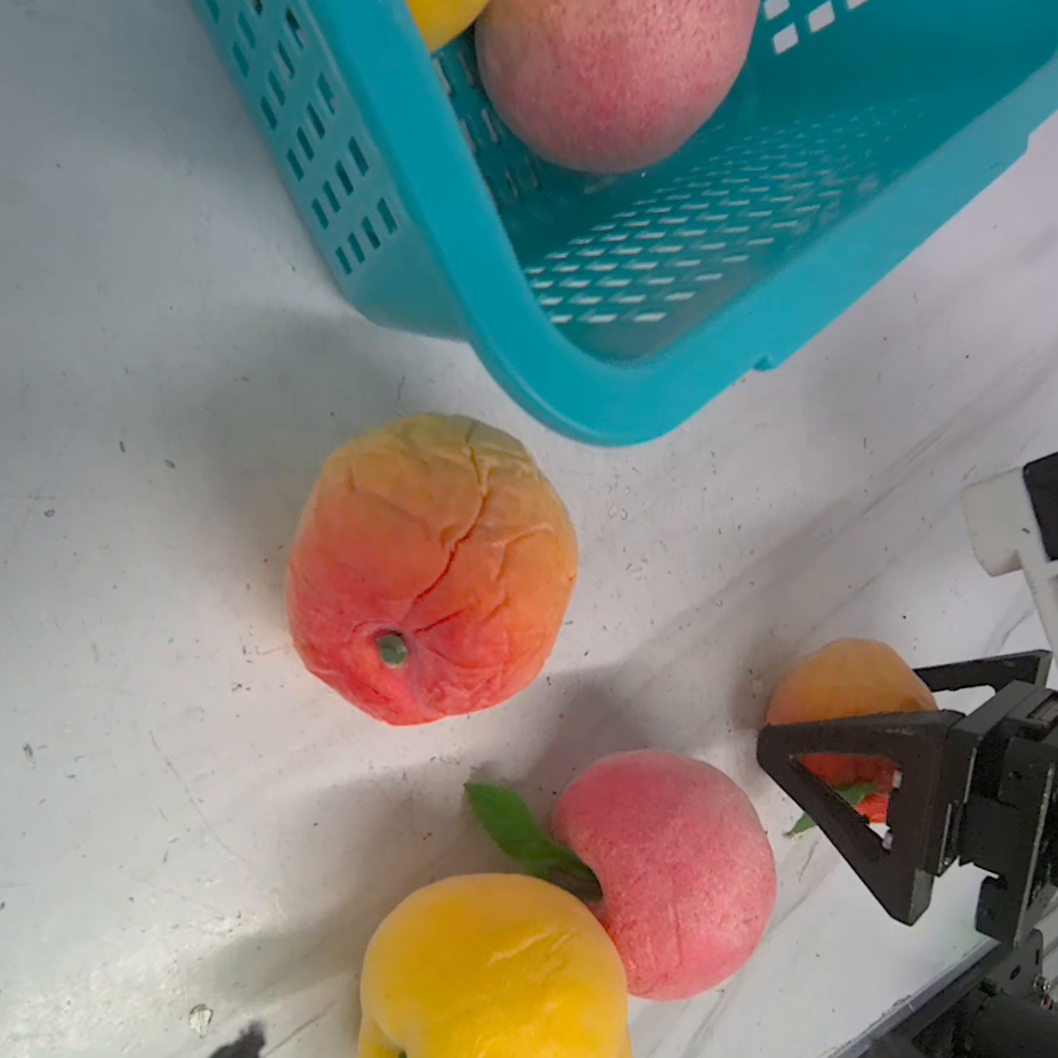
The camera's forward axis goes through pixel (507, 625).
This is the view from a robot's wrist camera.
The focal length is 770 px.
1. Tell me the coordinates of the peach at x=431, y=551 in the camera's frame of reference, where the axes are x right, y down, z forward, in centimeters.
(-2.2, -1.6, 16.1)
